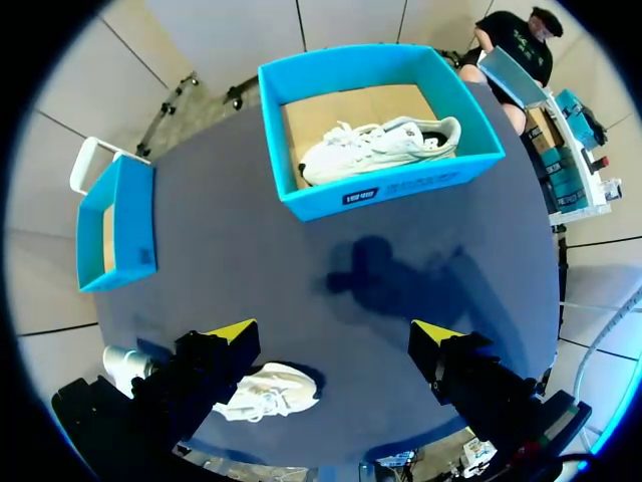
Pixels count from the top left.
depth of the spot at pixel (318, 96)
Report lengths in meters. 0.403 m
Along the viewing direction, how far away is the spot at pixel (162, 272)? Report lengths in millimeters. 396 mm
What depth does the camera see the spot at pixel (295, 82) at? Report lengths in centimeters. 34.3 cm
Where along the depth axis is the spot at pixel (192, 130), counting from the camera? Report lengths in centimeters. 127.8 cm
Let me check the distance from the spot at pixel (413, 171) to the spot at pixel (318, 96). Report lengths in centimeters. 32.3 cm
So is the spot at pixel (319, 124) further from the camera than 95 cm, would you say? No
